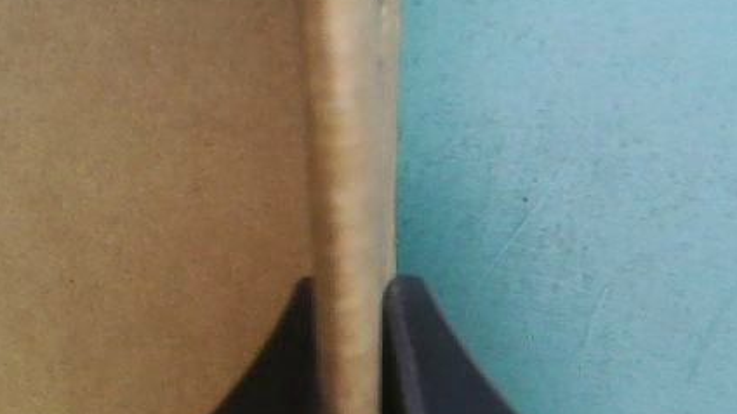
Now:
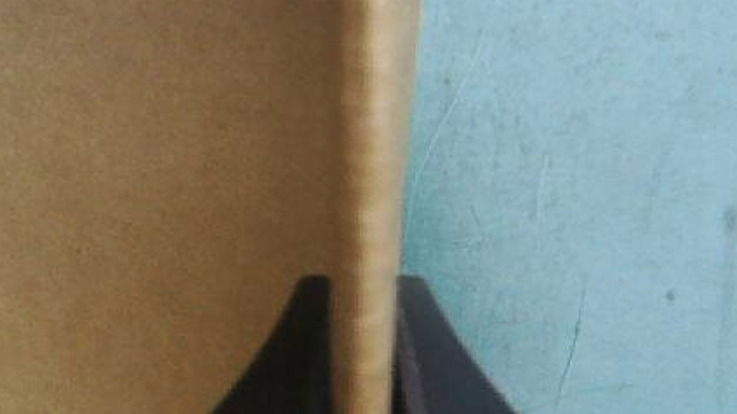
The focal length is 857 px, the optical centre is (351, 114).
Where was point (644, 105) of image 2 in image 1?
[712, 259]
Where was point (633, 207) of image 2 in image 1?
[682, 356]
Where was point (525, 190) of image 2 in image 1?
[579, 316]
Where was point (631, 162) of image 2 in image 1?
[689, 312]
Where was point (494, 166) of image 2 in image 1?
[553, 287]
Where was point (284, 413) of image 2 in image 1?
on the gripper
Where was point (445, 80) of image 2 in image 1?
[522, 197]
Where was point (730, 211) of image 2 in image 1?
out of view
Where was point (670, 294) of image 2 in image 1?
out of view
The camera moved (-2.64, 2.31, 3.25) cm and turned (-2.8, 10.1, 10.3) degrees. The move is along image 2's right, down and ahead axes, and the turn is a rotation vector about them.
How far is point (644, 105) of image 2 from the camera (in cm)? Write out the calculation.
Match in image 1: (712, 259)
Lens distortion: small
Without the rotation = (712, 259) rotated by (2.8, -10.1, -10.3) degrees = (559, 160)
Disparity in x = 559 - 644 = -85 px
Pixels from centre = 559 - 351 = 208 px
Depth = (focal length * move right - pixels from centre * move ahead) / disparity = (857 * (-2.64) - 208 * 3.25) / (-85) = (-2262.48 - 676) / (-85) = -2938.48 / (-85) = 34.6 cm
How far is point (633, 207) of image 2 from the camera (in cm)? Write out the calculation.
Match in image 1: (682, 356)
Lens distortion: small
Without the rotation = (682, 356) rotated by (2.8, -10.1, -10.3) degrees = (547, 254)
Disparity in x = 547 - 633 = -86 px
Pixels from centre = 547 - 351 = 196 px
Depth = (focal length * move right - pixels from centre * move ahead) / disparity = (857 * (-2.64) - 196 * 3.25) / (-86) = (-2262.48 - 637) / (-86) = -2899.48 / (-86) = 33.7 cm
